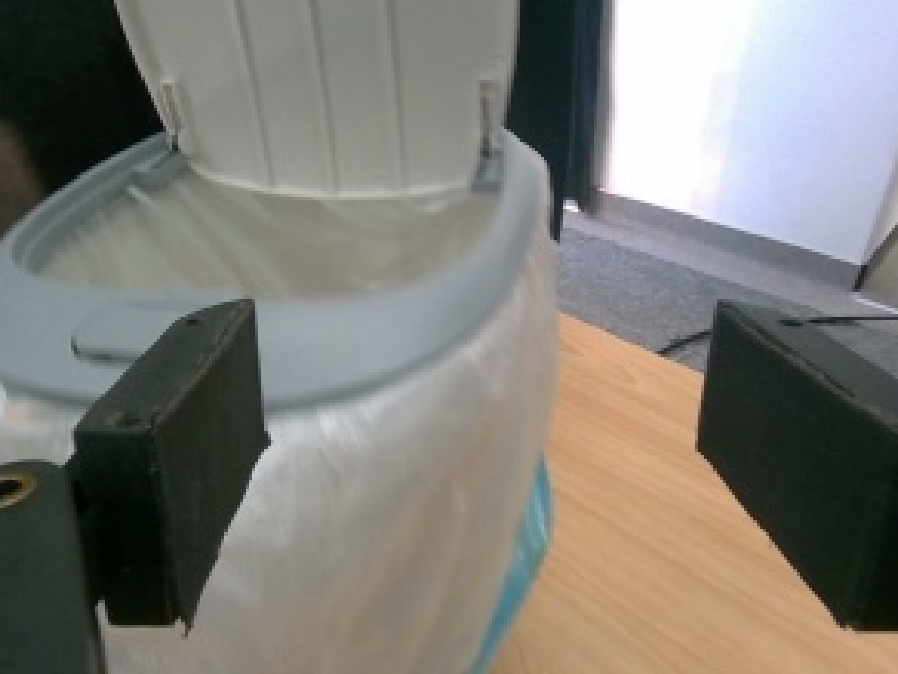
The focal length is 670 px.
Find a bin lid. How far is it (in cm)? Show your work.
Location: (321, 47)
Edges: (139, 66), (512, 66)
Apparent span = 512 − 139 = 373 px
Actual span ≈ 16.3 cm
Depth = focal length × actual span / apparent span = 670 × 16.3 / 373 = 29.3 cm
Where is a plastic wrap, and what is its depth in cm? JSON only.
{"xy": [373, 577], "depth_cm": 17.1}
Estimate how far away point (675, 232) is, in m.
1.889
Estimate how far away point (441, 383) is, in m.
0.173
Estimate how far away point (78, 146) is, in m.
1.124
